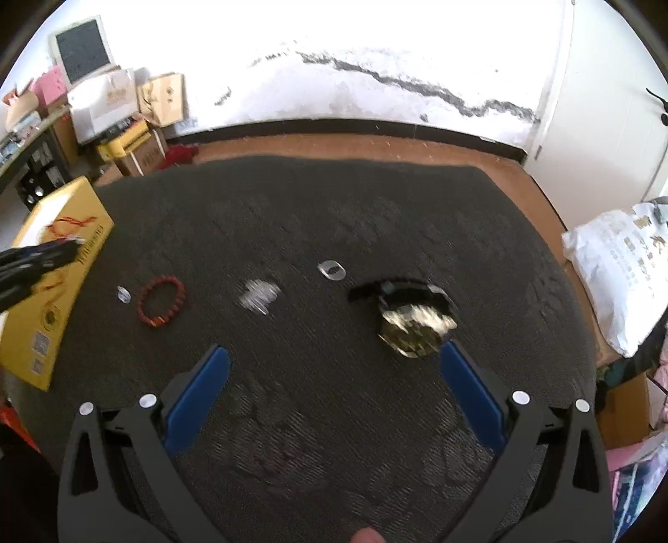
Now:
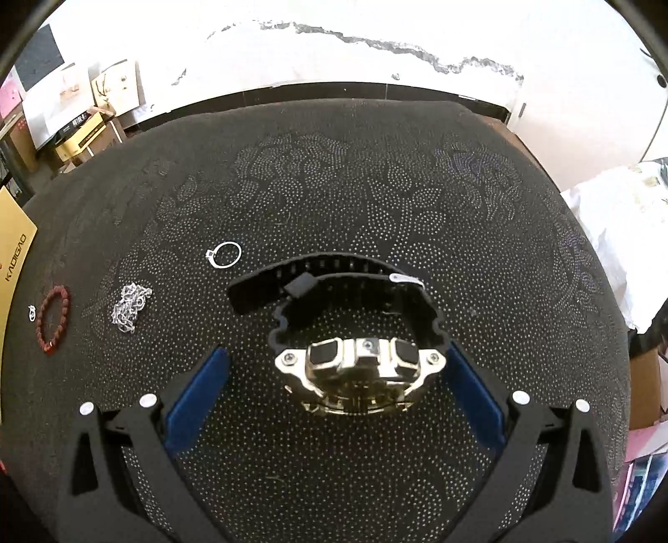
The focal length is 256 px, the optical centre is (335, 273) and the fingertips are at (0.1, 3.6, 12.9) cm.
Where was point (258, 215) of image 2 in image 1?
[351, 249]
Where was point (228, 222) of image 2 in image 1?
[331, 250]
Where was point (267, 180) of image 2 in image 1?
[352, 226]
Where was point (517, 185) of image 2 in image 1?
[511, 238]
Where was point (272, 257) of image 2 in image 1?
[365, 275]
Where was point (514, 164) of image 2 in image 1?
[512, 223]
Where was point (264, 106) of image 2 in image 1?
[329, 158]
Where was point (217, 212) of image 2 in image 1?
[322, 243]
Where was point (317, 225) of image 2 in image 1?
[388, 259]
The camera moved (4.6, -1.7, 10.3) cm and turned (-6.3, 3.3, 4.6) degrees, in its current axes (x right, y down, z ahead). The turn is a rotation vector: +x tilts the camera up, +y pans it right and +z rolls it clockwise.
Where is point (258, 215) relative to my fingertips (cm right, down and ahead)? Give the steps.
In image 1: (351, 249)
Lens distortion: small
Without the rotation = (351, 249) rotated by (6.3, -3.3, -4.6) degrees = (333, 220)
Shift in x = 333 − 258 = 75 px
Pixels from centre = 333 − 335 = -2 px
Depth = (focal length × move right − pixels from centre × move ahead) ÷ shift = (256 × 4.6 − (-2) × 10.3) ÷ 75 = (1177.6 − (-20.6)) ÷ 75 = 1198.2 ÷ 75 = 16.0 cm
Right of the camera ≈ -5.1 cm
Down from the camera ≈ -3.8 cm
Offset = (right, down, depth) − fingertips = (-5.1, -3.8, 16.0) − (0.1, 3.6, 12.9) = (-5.2, -7.4, 3.1) cm
If I closed now, would that point be between the fingertips? no
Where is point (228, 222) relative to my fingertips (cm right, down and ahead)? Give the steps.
In image 1: (331, 250)
Lens distortion: too large to triangulate
Depth by eye ≈ 14.9 cm
Right of the camera ≈ -6.7 cm
Down from the camera ≈ -3.2 cm
Offset = (right, down, depth) − fingertips = (-6.7, -3.2, 14.9) − (0.1, 3.6, 12.9) = (-6.8, -6.8, 2.0) cm
If I closed now, would that point be between the fingertips? no
